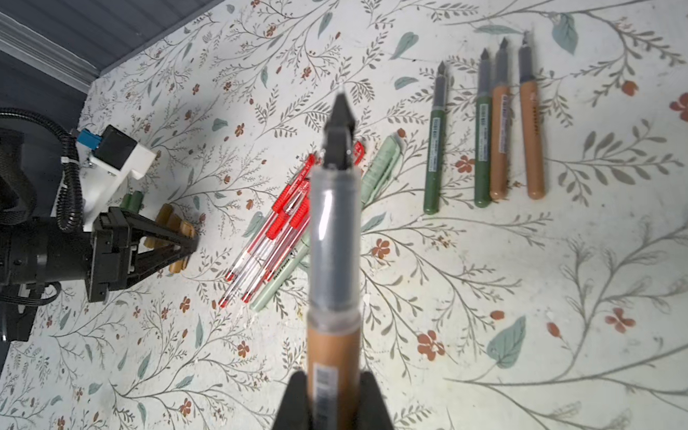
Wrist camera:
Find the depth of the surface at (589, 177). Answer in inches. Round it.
9

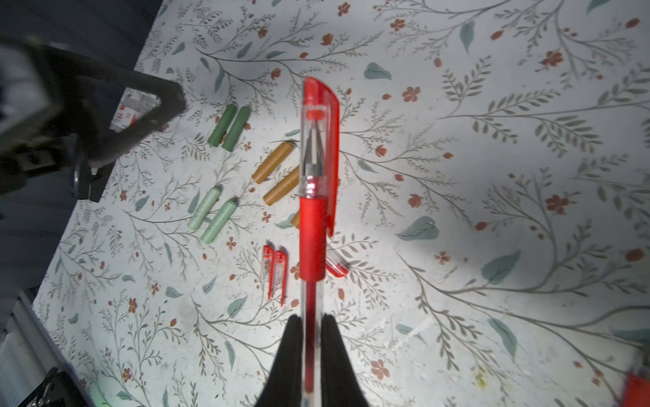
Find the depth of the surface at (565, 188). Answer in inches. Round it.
7

